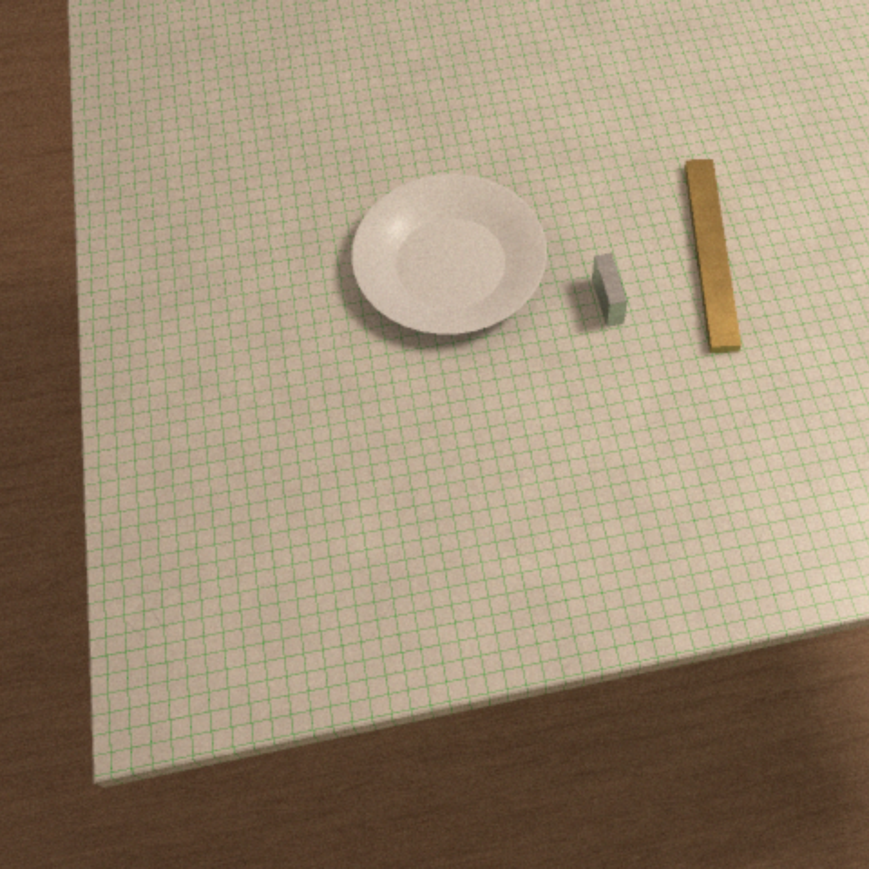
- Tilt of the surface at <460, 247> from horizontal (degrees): 0 degrees
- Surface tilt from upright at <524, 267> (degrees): 62 degrees
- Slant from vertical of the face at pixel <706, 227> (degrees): 90 degrees
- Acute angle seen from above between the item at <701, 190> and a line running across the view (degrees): 90 degrees
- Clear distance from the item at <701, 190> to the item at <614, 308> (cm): 8.3 centimetres
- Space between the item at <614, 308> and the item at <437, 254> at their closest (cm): 4.8 centimetres
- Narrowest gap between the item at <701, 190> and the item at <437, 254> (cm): 15.7 centimetres
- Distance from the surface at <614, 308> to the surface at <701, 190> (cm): 19.2 centimetres
